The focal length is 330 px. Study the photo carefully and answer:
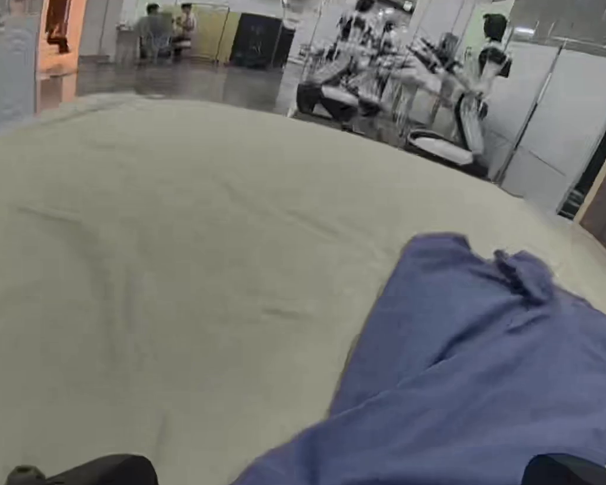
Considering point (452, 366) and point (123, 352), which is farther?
point (452, 366)

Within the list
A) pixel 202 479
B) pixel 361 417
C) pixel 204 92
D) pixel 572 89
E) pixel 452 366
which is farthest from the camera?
pixel 204 92

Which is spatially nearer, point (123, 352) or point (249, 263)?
point (123, 352)

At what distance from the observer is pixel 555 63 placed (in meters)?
2.493

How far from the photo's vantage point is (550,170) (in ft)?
8.193

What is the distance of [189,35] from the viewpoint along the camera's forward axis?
6142mm

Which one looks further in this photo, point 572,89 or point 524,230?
point 572,89

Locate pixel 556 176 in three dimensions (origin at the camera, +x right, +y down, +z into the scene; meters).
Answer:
(2.234, -0.689, 2.408)

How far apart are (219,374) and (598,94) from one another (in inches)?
133.72

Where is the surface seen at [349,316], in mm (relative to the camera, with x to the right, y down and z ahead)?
(41, 66, 290)

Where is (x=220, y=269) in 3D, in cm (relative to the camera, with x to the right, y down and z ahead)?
(-7.7, 2.4, 30.7)

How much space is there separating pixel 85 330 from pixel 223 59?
812.1 centimetres

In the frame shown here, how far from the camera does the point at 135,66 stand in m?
5.318

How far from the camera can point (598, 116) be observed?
196.3cm

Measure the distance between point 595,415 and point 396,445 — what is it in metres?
0.253

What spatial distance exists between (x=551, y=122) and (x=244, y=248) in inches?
137.00

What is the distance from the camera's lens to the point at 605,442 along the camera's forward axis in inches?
7.58

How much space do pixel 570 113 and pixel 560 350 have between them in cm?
319.8

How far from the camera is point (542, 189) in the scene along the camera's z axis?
101.66 inches

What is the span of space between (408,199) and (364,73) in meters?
4.660

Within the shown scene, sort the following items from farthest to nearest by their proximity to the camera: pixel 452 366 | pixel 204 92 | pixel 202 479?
1. pixel 204 92
2. pixel 452 366
3. pixel 202 479

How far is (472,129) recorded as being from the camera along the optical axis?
2.425 metres

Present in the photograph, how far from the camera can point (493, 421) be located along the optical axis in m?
0.210
